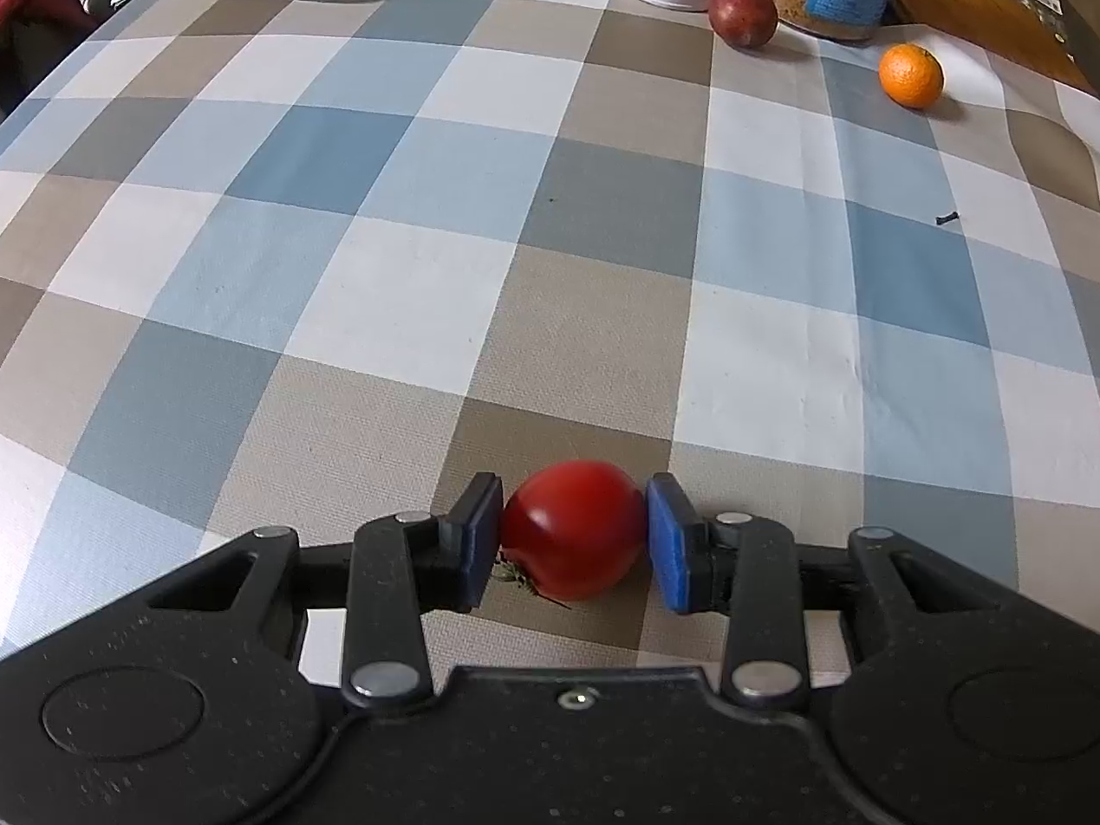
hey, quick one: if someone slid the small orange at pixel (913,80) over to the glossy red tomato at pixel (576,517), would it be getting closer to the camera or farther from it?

closer

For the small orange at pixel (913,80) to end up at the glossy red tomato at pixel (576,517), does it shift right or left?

left

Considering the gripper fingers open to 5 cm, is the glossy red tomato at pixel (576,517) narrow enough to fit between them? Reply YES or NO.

YES

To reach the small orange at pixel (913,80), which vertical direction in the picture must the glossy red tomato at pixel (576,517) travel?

up

